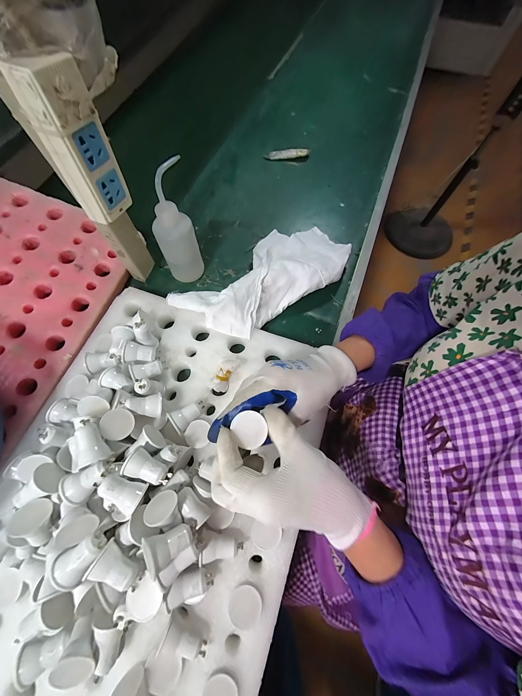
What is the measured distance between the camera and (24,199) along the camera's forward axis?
437mm

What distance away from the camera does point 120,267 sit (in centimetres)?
43.0

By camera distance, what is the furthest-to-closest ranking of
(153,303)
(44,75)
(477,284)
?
(153,303), (477,284), (44,75)

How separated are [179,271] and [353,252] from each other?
341 mm

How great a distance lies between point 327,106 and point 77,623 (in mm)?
1243

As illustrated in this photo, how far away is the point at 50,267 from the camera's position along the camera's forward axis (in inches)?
16.10

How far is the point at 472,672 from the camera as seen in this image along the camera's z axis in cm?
18.8

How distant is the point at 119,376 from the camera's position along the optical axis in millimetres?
338

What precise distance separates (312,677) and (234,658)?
32.27 inches

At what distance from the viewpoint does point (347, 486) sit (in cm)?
21.0

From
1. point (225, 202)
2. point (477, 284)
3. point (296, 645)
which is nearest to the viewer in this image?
point (477, 284)

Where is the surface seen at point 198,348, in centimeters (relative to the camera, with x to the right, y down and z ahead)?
(-9.7, 0.1, 38.2)

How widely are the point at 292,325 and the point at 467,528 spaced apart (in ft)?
1.062

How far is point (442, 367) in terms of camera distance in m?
0.237

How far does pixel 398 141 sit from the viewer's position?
2.190 feet

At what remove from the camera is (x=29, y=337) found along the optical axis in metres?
0.373

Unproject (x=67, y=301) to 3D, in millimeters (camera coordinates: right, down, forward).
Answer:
(-312, -75, 398)

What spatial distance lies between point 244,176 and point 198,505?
0.640 metres

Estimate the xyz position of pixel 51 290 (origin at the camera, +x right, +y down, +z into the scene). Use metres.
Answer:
(-0.340, -0.094, 0.401)

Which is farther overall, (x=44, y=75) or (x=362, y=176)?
(x=362, y=176)

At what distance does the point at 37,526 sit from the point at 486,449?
0.414m

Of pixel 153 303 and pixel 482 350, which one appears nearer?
pixel 482 350

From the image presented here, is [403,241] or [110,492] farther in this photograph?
[403,241]
